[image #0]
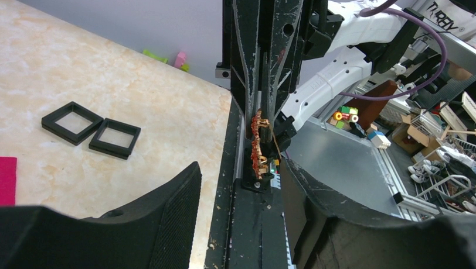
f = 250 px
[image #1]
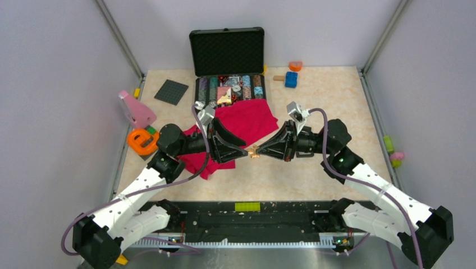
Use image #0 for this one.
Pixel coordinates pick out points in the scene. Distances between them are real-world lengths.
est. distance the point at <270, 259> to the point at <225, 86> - 55.9 cm
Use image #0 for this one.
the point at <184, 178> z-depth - 11.3 cm
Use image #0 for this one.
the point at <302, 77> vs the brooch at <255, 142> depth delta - 64.5 cm
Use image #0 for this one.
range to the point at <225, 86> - 84.5 cm
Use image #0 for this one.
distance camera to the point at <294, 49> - 20.8 cm
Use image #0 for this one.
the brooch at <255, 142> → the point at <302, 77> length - 69.9 cm
